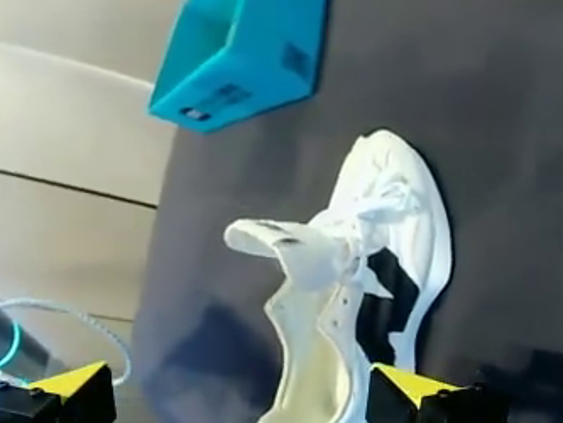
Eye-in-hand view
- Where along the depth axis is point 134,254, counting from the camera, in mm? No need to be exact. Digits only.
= 1703
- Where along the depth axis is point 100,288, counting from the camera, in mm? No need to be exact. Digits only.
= 1686
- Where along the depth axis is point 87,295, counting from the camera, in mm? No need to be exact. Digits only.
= 1662
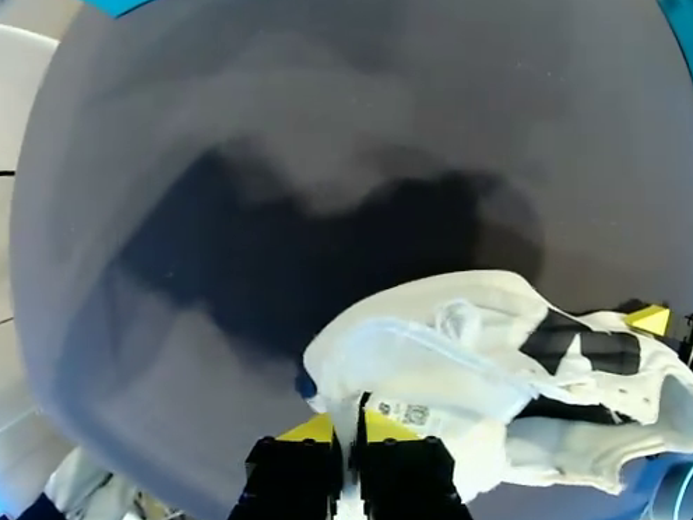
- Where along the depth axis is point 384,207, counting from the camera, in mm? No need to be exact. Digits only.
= 181
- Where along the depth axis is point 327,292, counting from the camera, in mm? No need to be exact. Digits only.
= 189
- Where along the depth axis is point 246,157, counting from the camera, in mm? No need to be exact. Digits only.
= 187
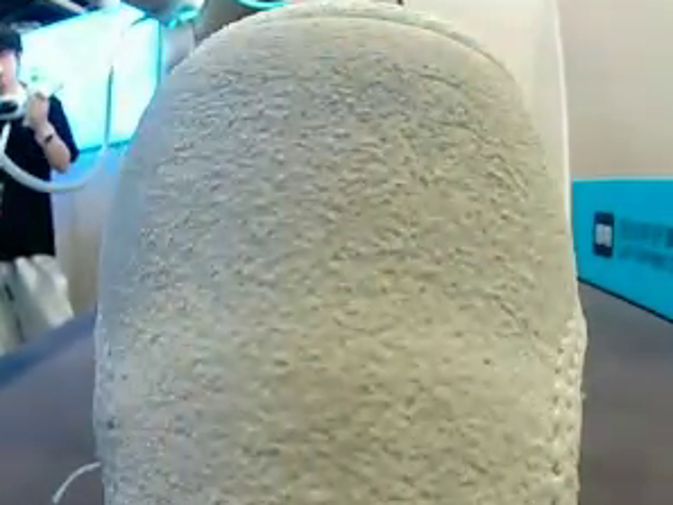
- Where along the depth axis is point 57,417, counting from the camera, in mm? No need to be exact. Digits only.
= 232
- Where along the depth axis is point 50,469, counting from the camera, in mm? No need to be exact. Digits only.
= 175
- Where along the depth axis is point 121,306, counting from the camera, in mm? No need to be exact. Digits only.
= 62
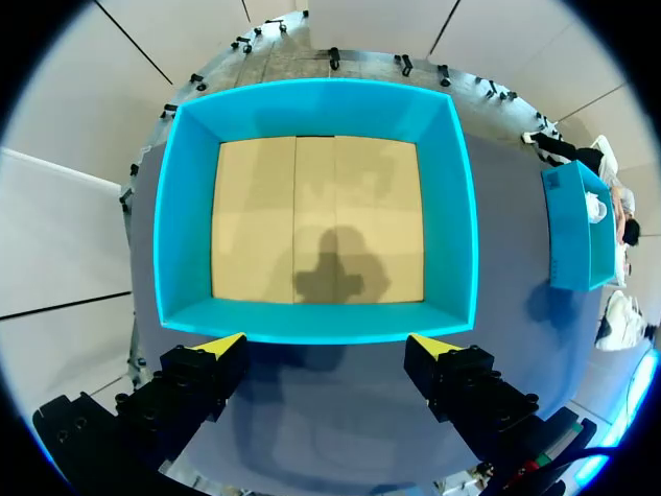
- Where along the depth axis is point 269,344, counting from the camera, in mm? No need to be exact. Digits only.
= 339
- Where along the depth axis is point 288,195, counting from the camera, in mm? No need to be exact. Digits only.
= 342
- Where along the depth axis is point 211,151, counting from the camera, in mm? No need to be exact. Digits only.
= 316
